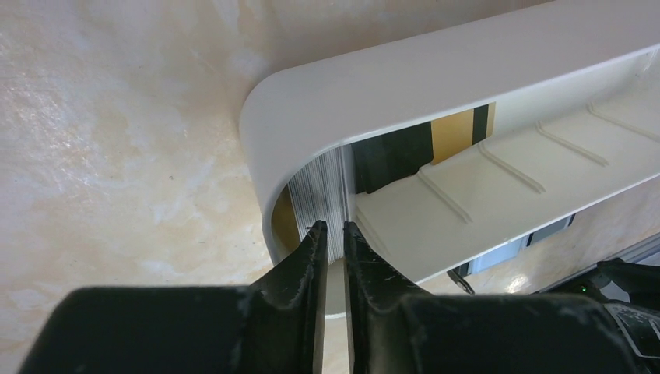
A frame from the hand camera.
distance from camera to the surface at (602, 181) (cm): 21.1
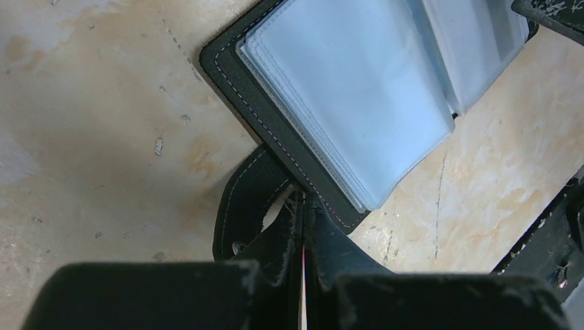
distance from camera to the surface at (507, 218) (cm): 24.4
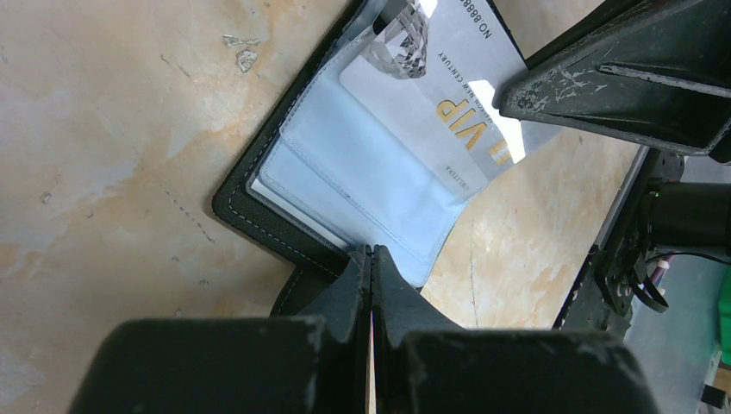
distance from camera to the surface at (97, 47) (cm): 9.8
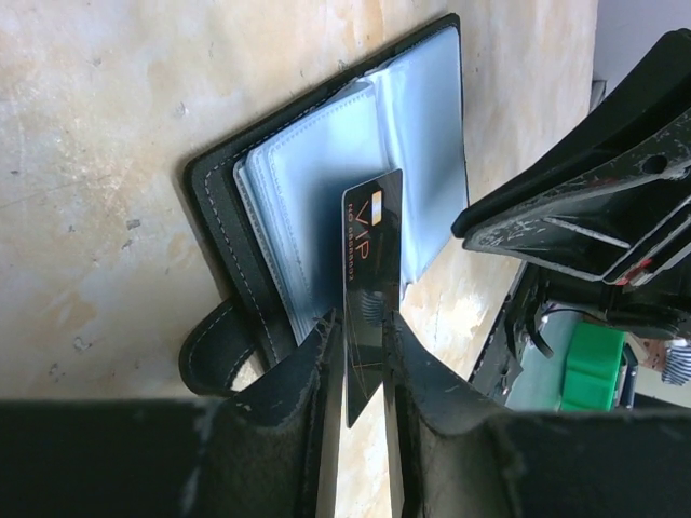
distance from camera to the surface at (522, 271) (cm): 42.3
